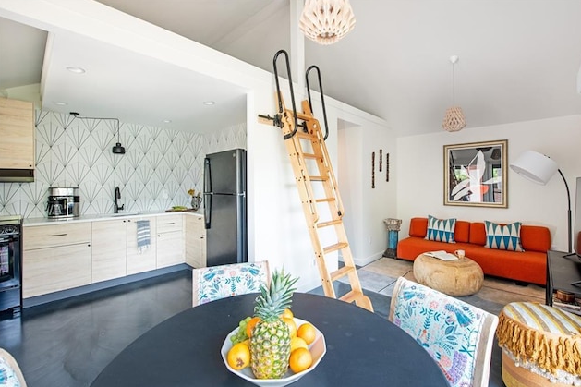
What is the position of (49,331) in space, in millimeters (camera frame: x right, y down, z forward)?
(-2108, 1204, 2233)

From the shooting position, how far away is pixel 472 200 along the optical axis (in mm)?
4194

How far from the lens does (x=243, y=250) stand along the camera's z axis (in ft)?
9.07

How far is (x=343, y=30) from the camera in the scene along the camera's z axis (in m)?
1.52

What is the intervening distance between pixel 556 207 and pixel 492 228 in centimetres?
82

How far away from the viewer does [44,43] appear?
6.98 ft

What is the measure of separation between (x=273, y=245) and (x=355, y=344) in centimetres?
180

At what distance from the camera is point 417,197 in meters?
4.75

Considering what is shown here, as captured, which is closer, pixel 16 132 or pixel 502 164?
pixel 16 132

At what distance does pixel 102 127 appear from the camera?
3648mm

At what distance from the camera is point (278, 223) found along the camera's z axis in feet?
8.92

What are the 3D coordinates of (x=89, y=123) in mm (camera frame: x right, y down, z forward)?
(-2788, -971, 3545)

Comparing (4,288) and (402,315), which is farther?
(4,288)

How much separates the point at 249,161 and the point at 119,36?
131 centimetres

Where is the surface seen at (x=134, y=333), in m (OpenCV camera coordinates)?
(-1.34, 1.20, 2.19)

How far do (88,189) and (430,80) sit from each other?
16.1 ft

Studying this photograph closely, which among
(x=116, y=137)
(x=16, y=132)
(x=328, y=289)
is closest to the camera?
(x=328, y=289)

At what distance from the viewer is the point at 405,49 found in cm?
310

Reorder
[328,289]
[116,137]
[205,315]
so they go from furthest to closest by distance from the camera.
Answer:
[116,137]
[328,289]
[205,315]

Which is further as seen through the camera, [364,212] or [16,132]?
[364,212]

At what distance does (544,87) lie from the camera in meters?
3.10

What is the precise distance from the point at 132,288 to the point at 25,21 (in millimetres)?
2766

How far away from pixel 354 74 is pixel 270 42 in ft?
4.21
